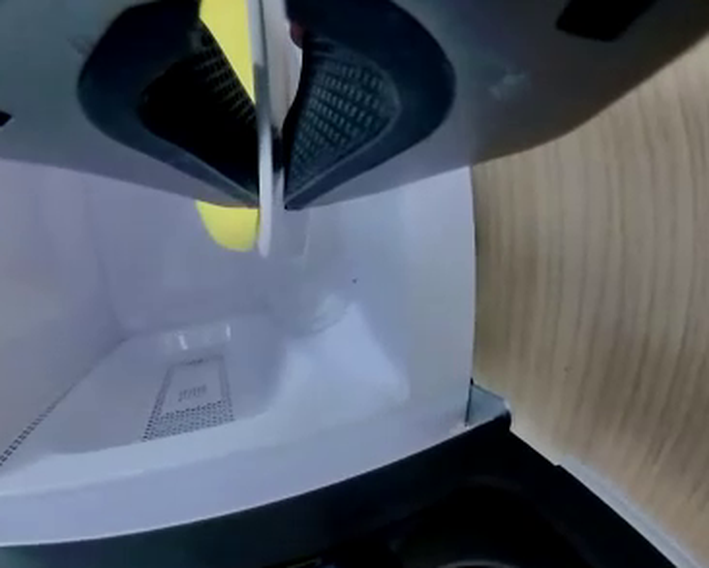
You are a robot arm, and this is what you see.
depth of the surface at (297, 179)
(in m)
0.094 m
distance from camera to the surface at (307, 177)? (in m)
0.089 m
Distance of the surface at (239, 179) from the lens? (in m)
0.087 m
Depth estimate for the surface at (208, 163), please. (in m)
0.074 m
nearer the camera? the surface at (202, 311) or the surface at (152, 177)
the surface at (152, 177)
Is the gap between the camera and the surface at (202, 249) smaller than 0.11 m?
nope
